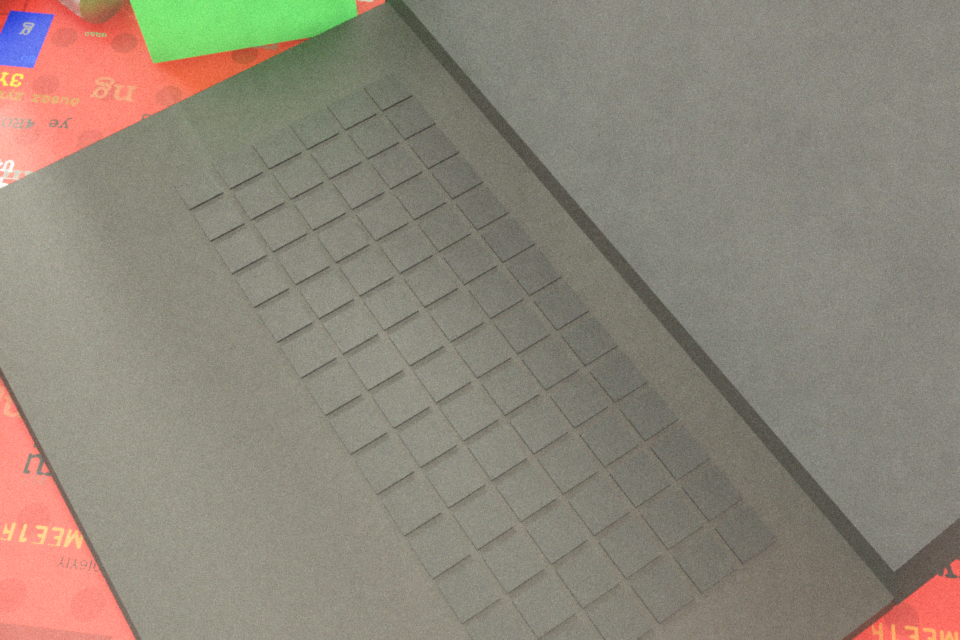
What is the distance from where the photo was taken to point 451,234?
0.47 metres

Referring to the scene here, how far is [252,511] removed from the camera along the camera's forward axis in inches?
16.29

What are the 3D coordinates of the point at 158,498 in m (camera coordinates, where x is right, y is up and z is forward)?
(-0.118, -0.066, 0.416)

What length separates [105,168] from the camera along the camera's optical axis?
19.22 inches

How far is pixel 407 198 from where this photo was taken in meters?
0.48

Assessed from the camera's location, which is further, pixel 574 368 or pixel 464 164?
pixel 464 164

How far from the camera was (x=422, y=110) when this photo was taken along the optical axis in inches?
19.77

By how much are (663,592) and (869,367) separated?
10.6 centimetres

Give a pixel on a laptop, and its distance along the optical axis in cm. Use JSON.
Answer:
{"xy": [513, 327], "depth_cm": 44.9}

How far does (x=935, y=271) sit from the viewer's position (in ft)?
1.12

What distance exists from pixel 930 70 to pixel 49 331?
0.33 metres

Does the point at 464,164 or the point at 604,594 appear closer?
the point at 604,594

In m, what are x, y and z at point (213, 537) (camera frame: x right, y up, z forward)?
(-0.096, -0.079, 0.409)

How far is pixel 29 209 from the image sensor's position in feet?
1.57

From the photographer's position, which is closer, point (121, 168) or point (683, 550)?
point (683, 550)

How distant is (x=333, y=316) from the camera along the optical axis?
17.83 inches

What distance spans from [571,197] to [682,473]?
0.12 m
